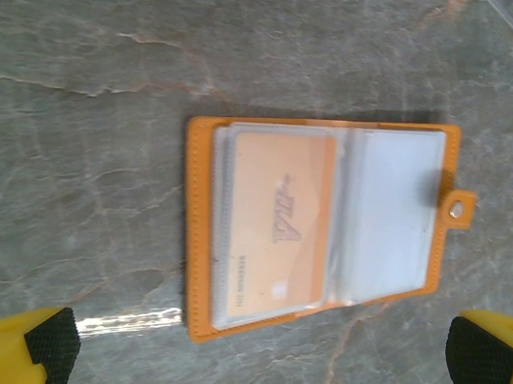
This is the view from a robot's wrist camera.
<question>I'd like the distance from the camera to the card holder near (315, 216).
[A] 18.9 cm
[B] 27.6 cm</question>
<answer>[A] 18.9 cm</answer>
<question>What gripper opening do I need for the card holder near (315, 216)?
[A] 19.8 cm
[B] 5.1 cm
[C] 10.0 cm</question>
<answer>[C] 10.0 cm</answer>
